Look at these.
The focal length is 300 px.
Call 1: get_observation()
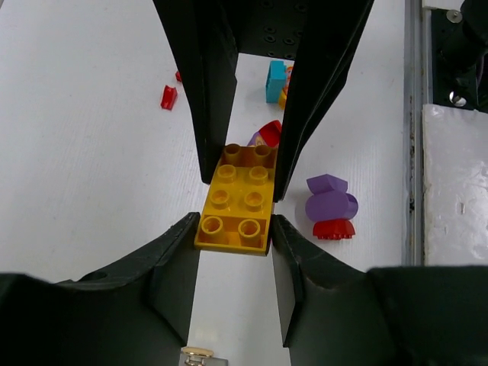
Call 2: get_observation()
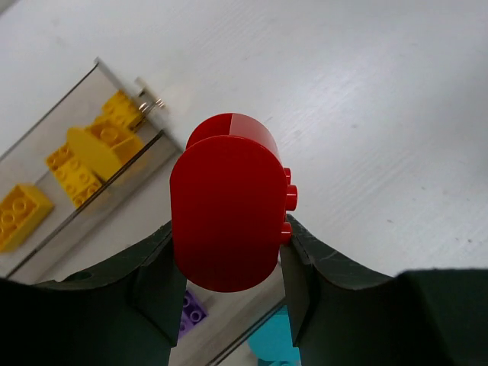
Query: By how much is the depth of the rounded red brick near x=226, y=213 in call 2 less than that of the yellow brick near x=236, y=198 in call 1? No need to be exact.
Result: 43 mm
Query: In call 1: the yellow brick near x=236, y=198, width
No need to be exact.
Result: 31 mm
